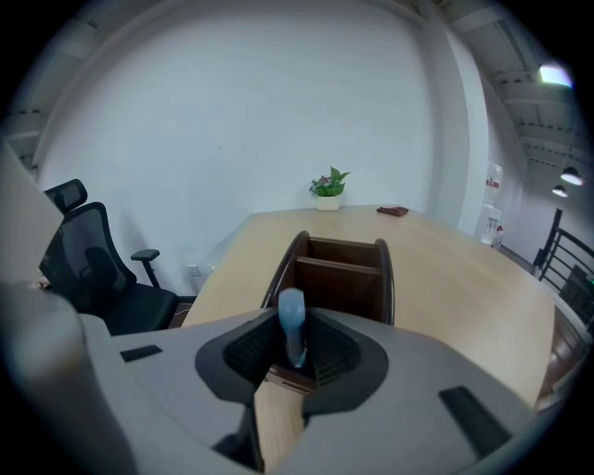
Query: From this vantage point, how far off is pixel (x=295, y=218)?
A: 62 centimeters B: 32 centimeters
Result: A
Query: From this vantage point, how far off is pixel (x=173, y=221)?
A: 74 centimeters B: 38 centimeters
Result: A
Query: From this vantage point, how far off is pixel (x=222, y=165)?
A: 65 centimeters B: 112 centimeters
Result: A
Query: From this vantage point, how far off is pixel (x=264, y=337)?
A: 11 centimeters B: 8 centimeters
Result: B
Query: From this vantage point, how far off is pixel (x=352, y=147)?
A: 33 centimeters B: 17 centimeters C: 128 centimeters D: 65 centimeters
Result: D
